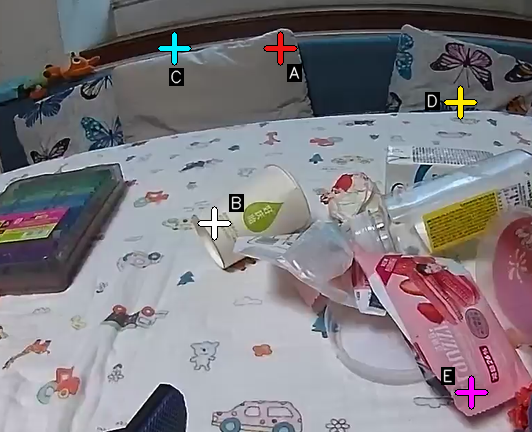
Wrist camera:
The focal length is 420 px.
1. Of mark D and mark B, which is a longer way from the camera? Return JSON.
{"result": "mark D"}
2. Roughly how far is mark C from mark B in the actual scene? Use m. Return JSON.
{"result_m": 1.465}
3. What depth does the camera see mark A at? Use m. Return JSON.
{"result_m": 1.240}
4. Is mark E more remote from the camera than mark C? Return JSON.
{"result": false}
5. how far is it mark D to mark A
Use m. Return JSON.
{"result_m": 0.579}
